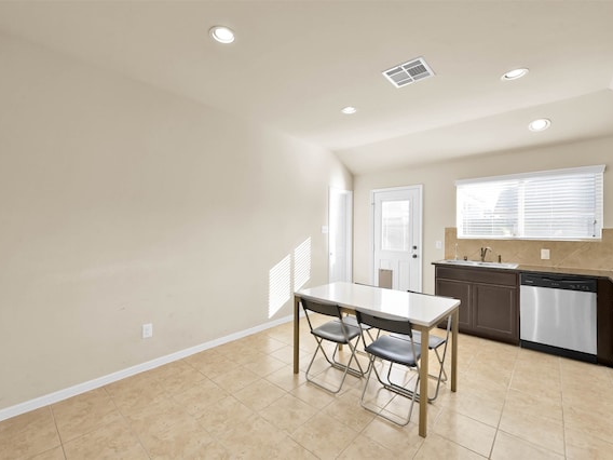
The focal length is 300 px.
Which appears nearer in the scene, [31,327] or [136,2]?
[136,2]

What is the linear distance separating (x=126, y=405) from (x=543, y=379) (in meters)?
3.66

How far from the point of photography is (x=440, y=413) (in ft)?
7.42

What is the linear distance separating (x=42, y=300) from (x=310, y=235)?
332 cm

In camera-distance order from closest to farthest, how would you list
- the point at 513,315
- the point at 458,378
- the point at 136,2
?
the point at 136,2 < the point at 458,378 < the point at 513,315

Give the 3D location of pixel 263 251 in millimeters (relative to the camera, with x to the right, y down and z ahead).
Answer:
(-589, 292, 4101)

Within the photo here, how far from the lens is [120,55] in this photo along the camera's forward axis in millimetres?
2446

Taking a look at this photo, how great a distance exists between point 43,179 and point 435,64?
130 inches

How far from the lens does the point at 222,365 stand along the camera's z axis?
120 inches

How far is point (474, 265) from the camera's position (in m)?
3.92

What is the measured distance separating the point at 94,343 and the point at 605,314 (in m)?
4.89

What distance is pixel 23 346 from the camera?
7.49 ft

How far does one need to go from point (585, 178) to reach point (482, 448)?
3.42 m

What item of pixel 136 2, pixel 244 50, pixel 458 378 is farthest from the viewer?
pixel 458 378

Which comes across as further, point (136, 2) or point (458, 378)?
point (458, 378)

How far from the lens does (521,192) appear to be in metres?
4.02

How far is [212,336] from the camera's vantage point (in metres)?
3.50

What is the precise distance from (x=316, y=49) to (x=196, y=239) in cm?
226

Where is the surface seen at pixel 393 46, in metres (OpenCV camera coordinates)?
(0.65, -1.38, 2.24)

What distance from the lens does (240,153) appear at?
3.77m

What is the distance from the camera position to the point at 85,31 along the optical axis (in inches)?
85.1

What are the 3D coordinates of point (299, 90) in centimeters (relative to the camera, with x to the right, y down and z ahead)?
(-7, -141, 299)

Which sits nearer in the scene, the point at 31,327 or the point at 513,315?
the point at 31,327
